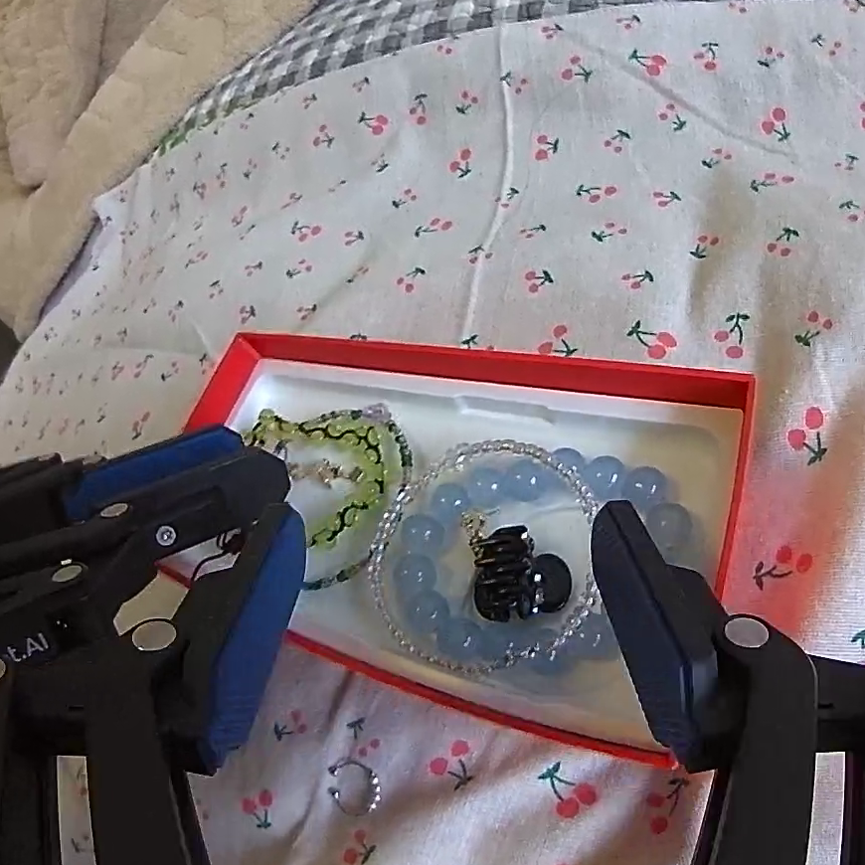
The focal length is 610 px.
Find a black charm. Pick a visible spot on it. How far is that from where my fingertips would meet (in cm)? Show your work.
Where the fingertips would meet: at (454, 527), depth ≈ 12.9 cm
Black charm: at (511, 573), depth ≈ 14.1 cm
Ahead = object depth - fingertip depth = 14.1 - 12.9 = 1.2 cm
Right of the fingertips ≈ 1.4 cm
Down from the fingertips ≈ 1.5 cm
Distance = √(ahead² + right² + down²) = √(1.2² + 1.4² + 1.5²) = 2.4 cm
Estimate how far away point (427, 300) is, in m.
0.258
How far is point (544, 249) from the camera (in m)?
0.248
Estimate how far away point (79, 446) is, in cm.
32.0
